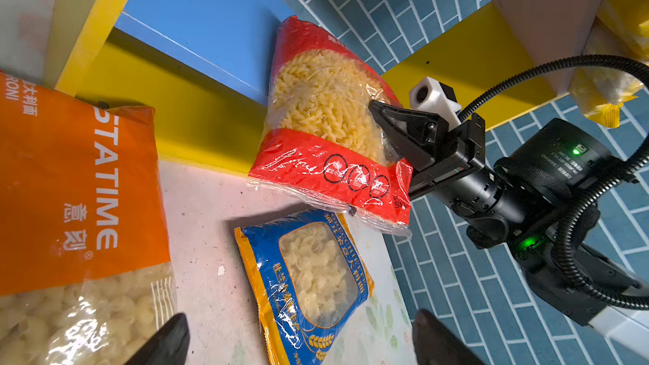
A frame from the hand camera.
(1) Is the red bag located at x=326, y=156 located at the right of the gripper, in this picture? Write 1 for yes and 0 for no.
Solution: 1
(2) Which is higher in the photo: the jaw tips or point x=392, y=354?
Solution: the jaw tips
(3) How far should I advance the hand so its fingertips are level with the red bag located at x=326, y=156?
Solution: approximately 13.4 centimeters
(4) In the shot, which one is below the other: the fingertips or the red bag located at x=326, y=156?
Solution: the fingertips
